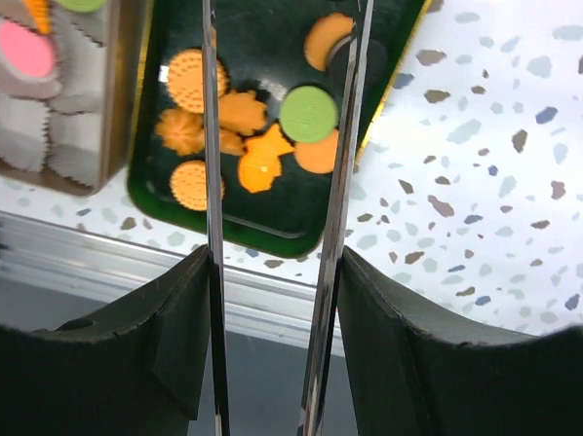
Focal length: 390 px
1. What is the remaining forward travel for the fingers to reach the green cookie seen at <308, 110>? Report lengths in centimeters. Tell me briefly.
Looks like 16.8 centimetres.
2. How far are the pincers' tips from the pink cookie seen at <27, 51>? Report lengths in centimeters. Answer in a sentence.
Distance is 28.0 centimetres.
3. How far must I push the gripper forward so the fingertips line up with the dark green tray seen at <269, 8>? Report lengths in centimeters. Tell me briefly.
About 20.8 centimetres, forward only.
